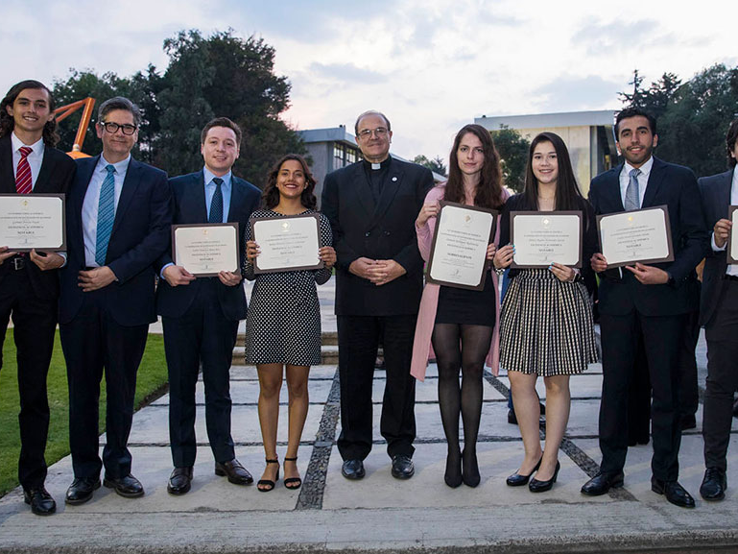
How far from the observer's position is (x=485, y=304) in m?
3.76

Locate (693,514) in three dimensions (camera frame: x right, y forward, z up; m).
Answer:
(1.56, 3.19, -1.14)

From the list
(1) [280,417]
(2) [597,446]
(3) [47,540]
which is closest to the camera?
(3) [47,540]

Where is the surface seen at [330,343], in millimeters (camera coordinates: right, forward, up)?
(-484, 8679, -844)

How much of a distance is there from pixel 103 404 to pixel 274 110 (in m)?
42.1

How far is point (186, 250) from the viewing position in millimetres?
3746

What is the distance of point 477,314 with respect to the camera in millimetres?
3745

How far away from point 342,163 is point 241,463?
1832 inches

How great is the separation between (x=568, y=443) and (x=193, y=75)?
40091mm

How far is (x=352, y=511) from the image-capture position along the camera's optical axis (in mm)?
3365

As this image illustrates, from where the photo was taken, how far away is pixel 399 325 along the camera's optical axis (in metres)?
4.04

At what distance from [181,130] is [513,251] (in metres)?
39.5

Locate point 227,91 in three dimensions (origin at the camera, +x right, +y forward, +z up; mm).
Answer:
(-9036, 44141, 11909)

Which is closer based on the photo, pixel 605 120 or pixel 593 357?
pixel 593 357

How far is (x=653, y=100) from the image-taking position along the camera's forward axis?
60.9 metres

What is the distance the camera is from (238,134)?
13.7 feet

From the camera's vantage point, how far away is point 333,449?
457 cm

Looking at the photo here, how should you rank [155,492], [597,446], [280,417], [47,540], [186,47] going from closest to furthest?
[47,540] → [155,492] → [597,446] → [280,417] → [186,47]

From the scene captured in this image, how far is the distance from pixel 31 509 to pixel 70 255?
1.30m

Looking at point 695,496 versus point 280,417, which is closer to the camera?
point 695,496

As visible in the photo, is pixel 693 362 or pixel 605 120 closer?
pixel 693 362

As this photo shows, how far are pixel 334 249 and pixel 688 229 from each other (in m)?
1.98

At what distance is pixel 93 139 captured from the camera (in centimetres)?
4342
